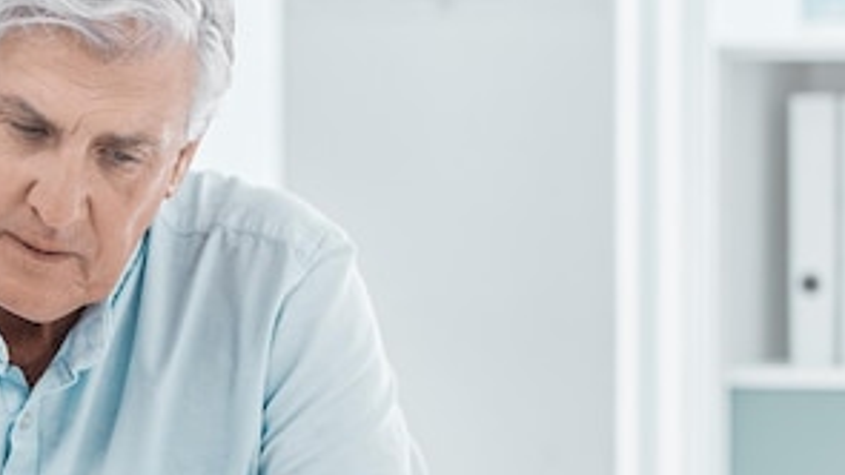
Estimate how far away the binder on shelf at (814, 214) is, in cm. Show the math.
Edges: (812, 92), (811, 367)
Actual size ≈ 32.6 cm
Size in pixels = √((812 − 811)² + (367 − 92)²) = 275 px
Focal length ≈ 4940 px
Depth = focal length × actual size ÷ size in pixels = 4940 × 32.6 ÷ 275 = 585.6 cm
